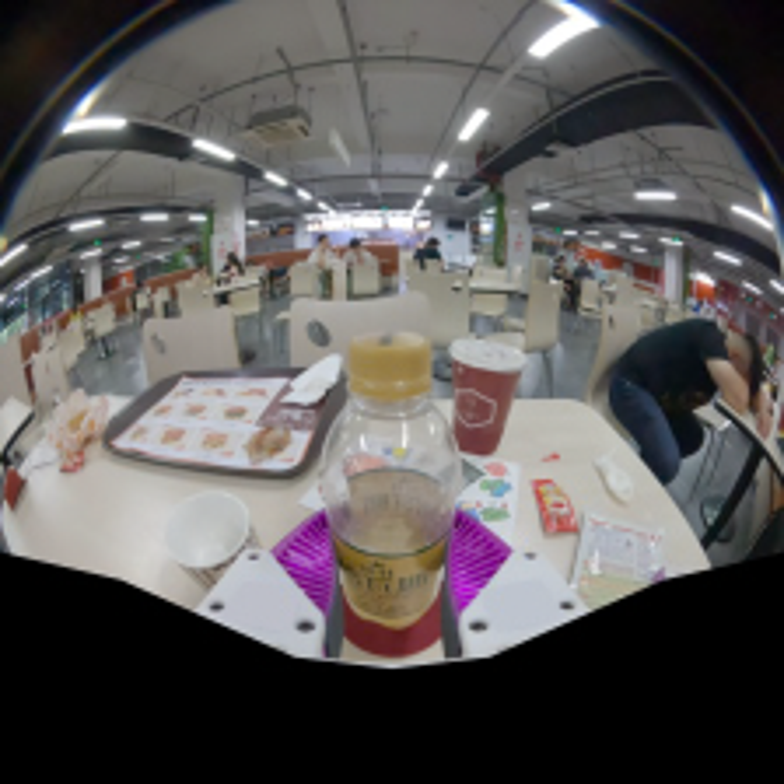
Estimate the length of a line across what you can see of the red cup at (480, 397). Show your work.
Real span: about 6.3 cm
Edges: (456, 397), (512, 397)
Span in the image = 512 - 456 = 56 px
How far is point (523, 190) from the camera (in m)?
5.103
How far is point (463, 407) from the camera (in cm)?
34.3
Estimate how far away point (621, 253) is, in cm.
568.9
